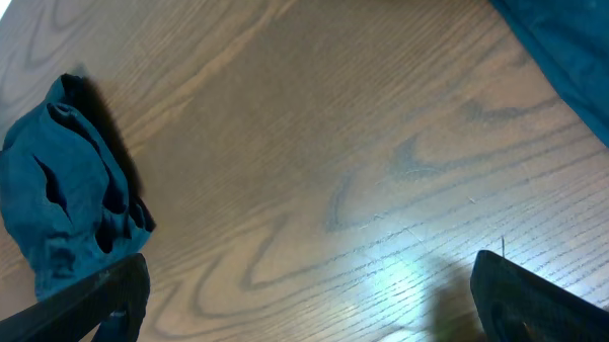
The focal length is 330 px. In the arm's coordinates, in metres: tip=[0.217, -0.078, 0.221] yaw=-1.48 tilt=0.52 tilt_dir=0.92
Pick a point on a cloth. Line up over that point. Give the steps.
Cloth: at (567, 14)
Where the gripper would land: (404, 175)
Gap right in the image ≈ 0.115 m
Gap up in the image ≈ 0.129 m
Image right, in the arm's axes = (cos(yaw), sin(yaw)) = (cos(-1.48), sin(-1.48)) = (0.091, -0.996)
Image up, in the arm's axes = (-sin(yaw), cos(yaw)) = (0.996, 0.091)
Move = gap right * image right + gap up * image up = 0.115 * (0.091, -0.996) + 0.129 * (0.996, 0.091) = (0.139, -0.103) m
New position = tip + move = (0.217, -0.078) + (0.139, -0.103) = (0.356, -0.181) m
Length of the move = sqrt(0.139^2 + (-0.103)^2) = 0.173 m
Lined up to begin with (within 0.02 m)? 0.173 >= 0.02, so no
